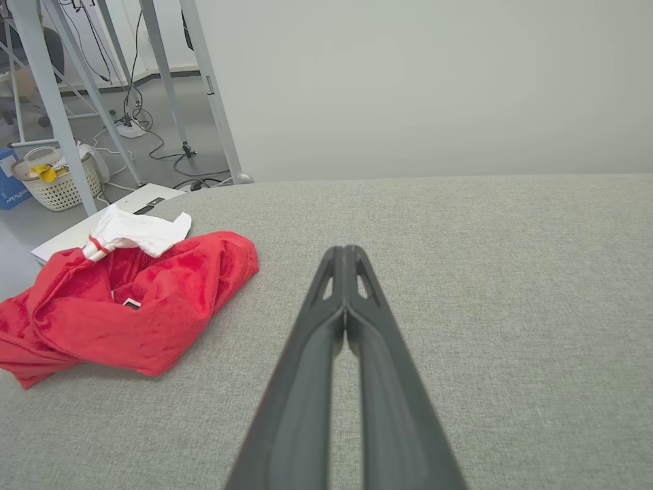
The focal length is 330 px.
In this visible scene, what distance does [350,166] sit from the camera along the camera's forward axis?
2.158 ft

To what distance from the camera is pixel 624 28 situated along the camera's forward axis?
1.420ft

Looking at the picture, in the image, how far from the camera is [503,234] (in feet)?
1.011

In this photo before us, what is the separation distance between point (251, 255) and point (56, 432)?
18.2 centimetres

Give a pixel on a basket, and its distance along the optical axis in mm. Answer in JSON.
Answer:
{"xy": [56, 187], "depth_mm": 1056}

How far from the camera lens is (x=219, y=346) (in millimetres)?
251

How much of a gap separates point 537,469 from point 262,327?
0.192 m

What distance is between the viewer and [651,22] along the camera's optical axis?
1.382 feet

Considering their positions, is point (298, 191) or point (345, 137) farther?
point (345, 137)

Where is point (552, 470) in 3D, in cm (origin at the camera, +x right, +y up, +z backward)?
(12.0, -12.0, -17.2)

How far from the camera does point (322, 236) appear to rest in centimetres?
33.5

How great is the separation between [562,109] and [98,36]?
2521 mm

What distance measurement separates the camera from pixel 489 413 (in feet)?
0.642

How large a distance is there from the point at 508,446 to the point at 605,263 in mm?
183

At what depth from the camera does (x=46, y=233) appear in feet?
3.442

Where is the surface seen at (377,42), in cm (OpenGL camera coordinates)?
(8.1, 32.0, -50.8)

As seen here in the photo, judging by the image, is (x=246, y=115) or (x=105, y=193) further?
(x=105, y=193)
